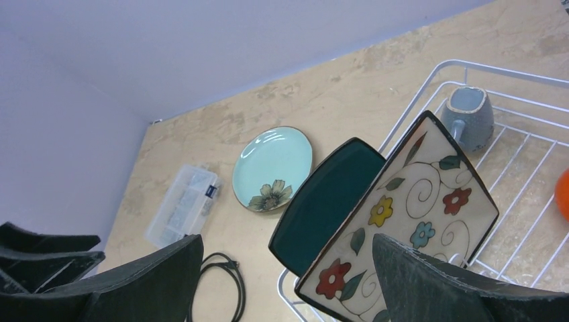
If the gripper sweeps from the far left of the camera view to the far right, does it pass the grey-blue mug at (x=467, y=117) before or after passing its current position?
After.
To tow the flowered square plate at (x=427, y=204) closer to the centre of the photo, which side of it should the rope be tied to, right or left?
Left.
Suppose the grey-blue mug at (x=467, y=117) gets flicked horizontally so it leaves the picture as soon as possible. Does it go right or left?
Right.
